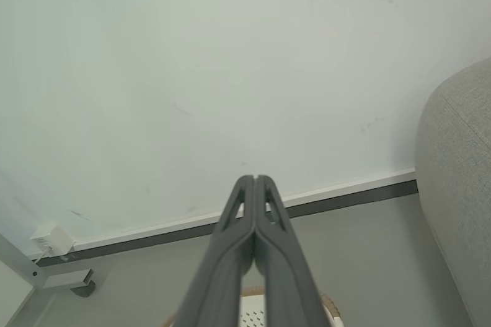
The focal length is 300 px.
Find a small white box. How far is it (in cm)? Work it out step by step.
Pixel: (51, 236)
Endpoints: (40, 228), (66, 253)
Size in pixels = √((66 − 40)² + (253 − 228)²) = 36 px
True size ≈ 11.0 cm
Depth = focal length × true size ÷ size in pixels = 300 × 11.0 ÷ 36 = 91.7 cm
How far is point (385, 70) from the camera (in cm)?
54.5
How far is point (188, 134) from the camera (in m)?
0.675
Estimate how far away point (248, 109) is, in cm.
62.3
